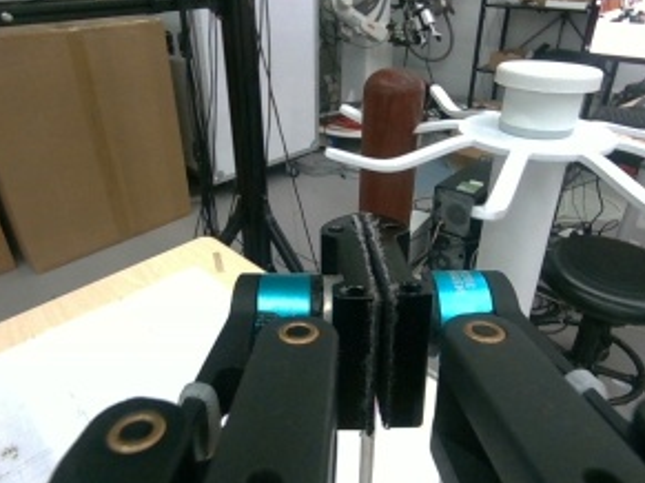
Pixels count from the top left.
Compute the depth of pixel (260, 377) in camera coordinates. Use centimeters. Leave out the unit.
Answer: 6.0
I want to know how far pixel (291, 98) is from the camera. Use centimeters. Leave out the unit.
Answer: 255.5
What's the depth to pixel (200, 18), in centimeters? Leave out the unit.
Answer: 166.8
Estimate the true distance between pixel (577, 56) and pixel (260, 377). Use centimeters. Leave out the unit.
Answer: 314.3
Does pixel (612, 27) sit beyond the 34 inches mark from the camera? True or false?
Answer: True
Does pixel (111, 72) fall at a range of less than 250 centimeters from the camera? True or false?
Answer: True
